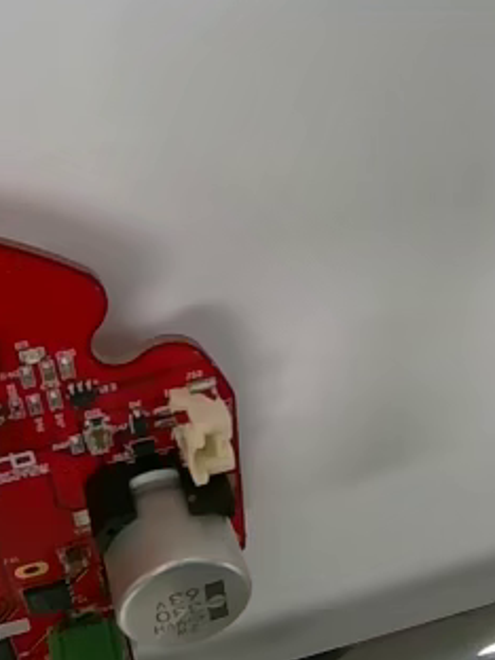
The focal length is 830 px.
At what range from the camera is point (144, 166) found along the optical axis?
0.311 ft

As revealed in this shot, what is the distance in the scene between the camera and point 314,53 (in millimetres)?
95

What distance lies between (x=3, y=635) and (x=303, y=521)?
46 mm

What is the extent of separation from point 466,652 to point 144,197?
0.094 meters

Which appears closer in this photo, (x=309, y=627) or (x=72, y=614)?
(x=72, y=614)

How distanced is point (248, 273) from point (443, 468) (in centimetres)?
4.6

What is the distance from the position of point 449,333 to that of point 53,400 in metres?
0.056

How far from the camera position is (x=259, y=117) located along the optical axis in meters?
0.097

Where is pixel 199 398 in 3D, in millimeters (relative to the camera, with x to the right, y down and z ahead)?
(-6, 8, 95)

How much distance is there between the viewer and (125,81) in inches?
3.56

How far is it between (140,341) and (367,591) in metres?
0.060

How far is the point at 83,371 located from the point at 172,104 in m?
0.031

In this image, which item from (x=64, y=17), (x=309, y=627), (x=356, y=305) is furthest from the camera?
(x=309, y=627)

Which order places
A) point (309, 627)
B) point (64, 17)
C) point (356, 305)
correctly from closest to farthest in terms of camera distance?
point (64, 17) → point (356, 305) → point (309, 627)

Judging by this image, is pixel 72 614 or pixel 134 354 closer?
pixel 134 354

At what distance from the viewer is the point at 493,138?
0.106 metres

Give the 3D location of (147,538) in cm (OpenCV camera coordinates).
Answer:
(-1.1, 2.3, 9.3)

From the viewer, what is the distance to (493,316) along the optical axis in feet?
0.388

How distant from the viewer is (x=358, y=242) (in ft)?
0.352

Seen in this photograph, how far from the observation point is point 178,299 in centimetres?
10.3

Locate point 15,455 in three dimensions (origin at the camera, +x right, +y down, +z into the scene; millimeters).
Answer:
(-27, 14, 94)

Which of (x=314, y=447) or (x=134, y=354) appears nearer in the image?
(x=134, y=354)

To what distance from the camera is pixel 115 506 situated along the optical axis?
0.315ft
